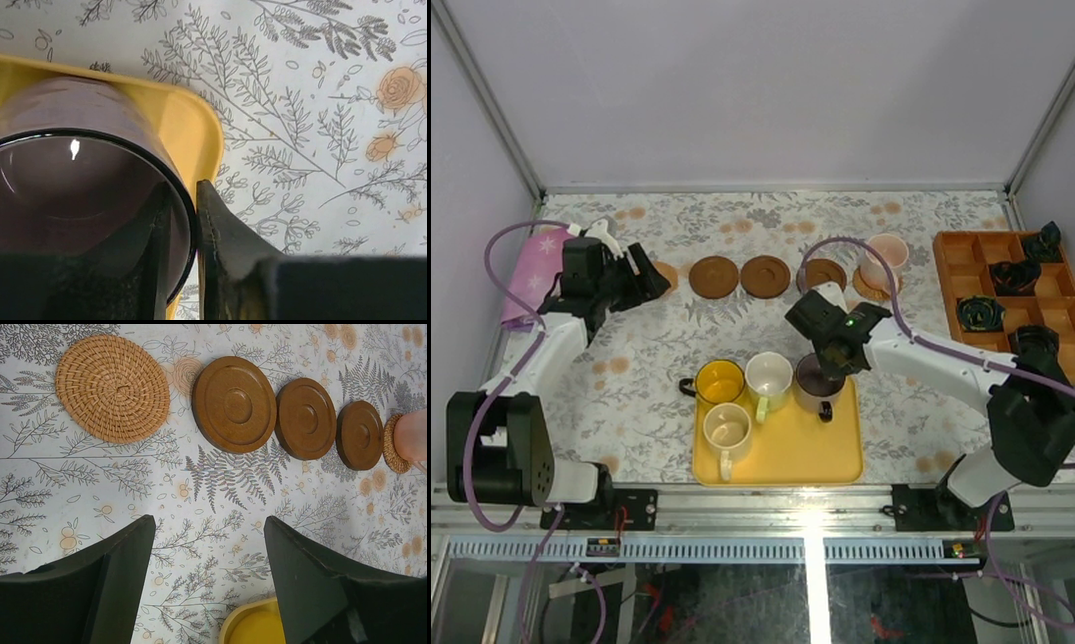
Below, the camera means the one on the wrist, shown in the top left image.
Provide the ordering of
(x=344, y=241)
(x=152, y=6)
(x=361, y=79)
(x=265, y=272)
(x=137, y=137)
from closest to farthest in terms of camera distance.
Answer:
(x=265, y=272) → (x=137, y=137) → (x=152, y=6) → (x=361, y=79) → (x=344, y=241)

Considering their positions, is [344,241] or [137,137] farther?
[344,241]

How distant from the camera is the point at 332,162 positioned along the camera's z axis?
24.9 centimetres

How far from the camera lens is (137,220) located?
10.0 centimetres

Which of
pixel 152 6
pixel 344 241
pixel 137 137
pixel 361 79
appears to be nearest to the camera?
pixel 137 137

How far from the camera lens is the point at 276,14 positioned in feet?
0.646

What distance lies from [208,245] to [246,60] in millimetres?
138

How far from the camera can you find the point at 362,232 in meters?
0.285

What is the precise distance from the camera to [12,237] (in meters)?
0.156

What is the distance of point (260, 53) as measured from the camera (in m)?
0.204

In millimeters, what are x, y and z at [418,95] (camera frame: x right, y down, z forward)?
(126, -40, 244)

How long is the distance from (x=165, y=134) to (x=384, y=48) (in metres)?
0.135

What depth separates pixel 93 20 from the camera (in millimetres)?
175

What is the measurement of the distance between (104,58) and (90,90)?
0.105 ft

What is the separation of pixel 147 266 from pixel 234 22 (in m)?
0.154

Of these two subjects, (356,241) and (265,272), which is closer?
(265,272)

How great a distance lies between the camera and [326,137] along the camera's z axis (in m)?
0.240

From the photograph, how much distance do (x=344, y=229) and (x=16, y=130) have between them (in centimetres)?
23.5

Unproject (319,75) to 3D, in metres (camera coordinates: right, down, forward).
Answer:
(0.060, -0.048, 0.219)

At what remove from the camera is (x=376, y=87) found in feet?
0.764

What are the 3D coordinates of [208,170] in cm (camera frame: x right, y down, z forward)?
(-0.3, 0.6, 22.0)

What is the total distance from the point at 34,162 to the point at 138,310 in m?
0.149

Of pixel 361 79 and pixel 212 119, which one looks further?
pixel 361 79
